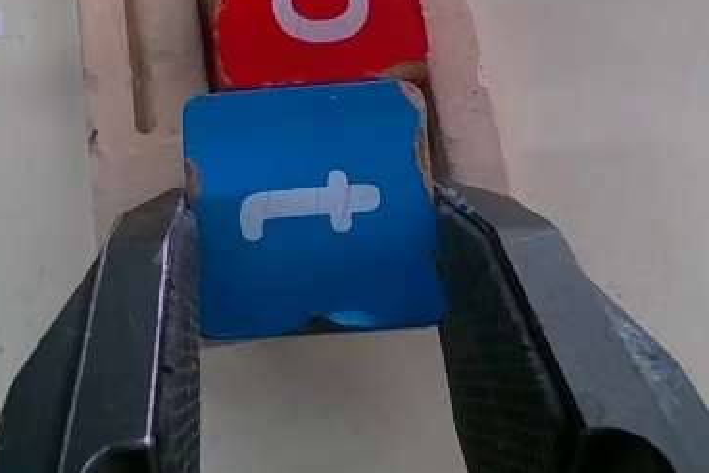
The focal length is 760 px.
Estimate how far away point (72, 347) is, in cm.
6.7
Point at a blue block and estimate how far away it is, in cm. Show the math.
Position in the image: (310, 187)
Edge pixels: (301, 86), (323, 329)
Size in pixels = √((323 - 301)² + (329 - 86)²) = 244 px
True size ≈ 3.1 cm
Distance from the camera = focal length · true size / size in pixels = 760 · 3.1 / 244 = 9.7 cm
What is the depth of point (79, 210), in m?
0.115
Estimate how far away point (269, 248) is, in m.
0.093
